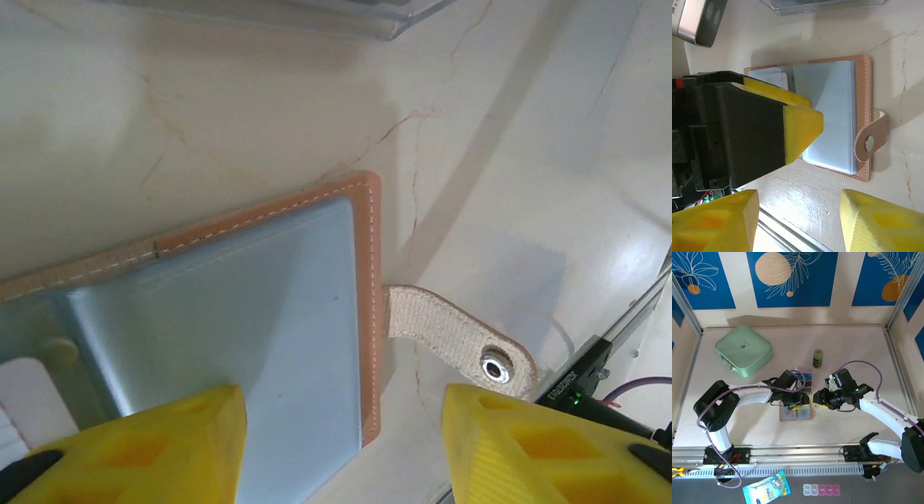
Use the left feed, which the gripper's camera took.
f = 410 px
For the fingers to line up with the snap strap at (462, 349), the hand should shift 36 mm right.
The snap strap at (462, 349) lies ahead of the gripper tips, along the gripper axis, by 30 mm.
